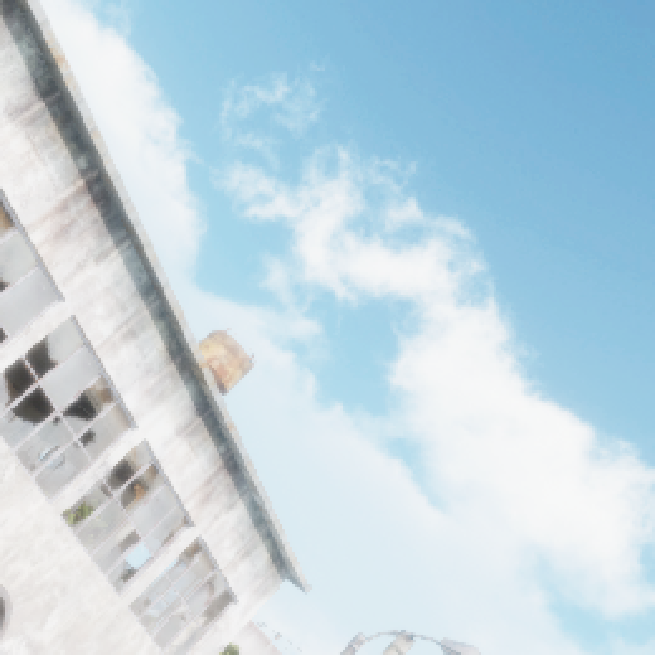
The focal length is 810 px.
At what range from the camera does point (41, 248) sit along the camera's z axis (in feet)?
48.5

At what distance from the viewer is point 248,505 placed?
2263 cm

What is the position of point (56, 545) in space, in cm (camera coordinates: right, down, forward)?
(-624, 494, 1771)

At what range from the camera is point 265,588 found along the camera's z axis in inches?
974

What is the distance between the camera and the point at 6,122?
1336 centimetres

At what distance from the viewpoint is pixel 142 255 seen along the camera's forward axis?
16.5 m

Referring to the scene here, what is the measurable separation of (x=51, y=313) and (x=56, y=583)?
678 cm

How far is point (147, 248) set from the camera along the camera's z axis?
16.2 metres

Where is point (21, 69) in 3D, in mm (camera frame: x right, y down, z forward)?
(-5416, -4544, 13243)

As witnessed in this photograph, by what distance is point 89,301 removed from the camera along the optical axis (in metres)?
16.1

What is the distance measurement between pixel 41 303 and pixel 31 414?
15.7m

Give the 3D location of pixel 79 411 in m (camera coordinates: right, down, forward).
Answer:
(-10.40, 3.47, 32.11)

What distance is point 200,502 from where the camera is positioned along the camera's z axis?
21.0m

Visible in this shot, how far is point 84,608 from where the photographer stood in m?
19.1
